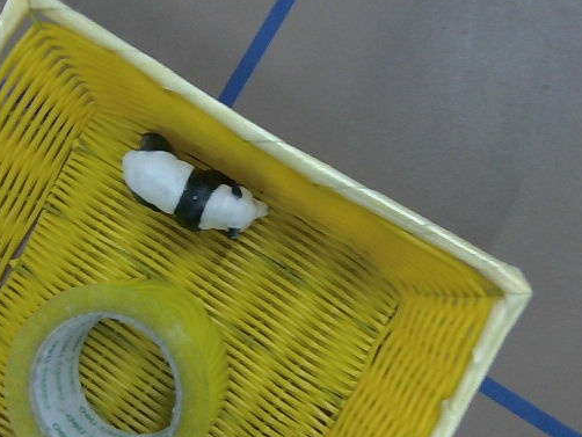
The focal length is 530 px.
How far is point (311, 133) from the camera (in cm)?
32.2
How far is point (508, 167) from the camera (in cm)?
31.0
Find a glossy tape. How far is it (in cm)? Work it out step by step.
Position in the image: (199, 365)
Endpoints: (5, 402), (226, 380)
Size in pixels = √((226 − 5)² + (402 − 380)²) = 222 px
True size ≈ 11.9 cm
Depth = focal length × true size ÷ size in pixels = 530 × 11.9 ÷ 222 = 28.4 cm
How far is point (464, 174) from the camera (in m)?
0.312
